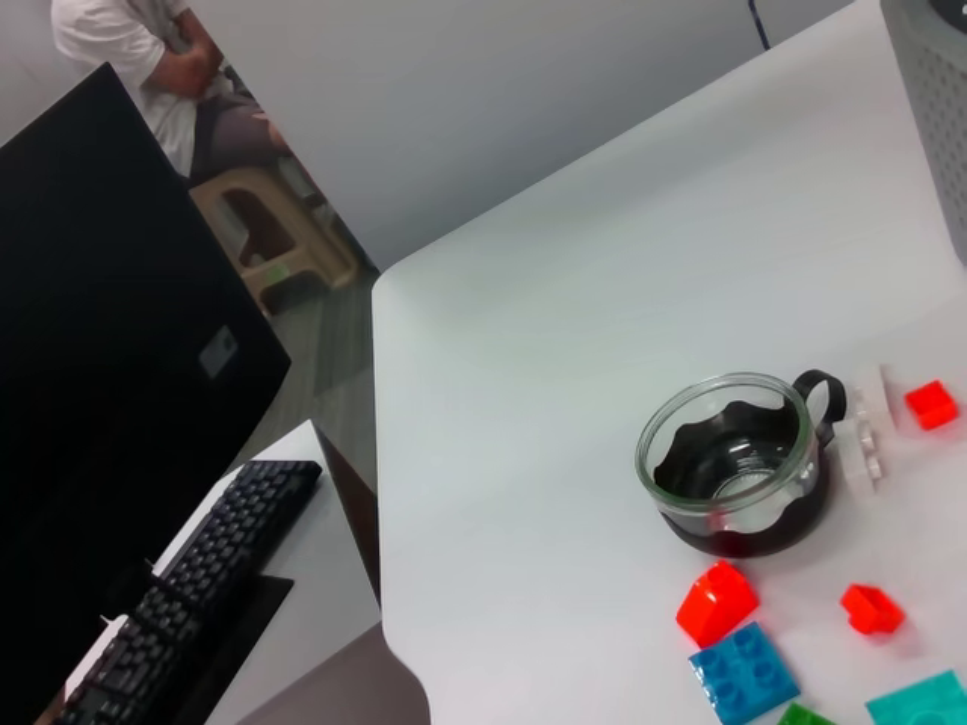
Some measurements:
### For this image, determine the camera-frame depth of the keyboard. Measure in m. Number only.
0.936

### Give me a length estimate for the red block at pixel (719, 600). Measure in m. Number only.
0.033

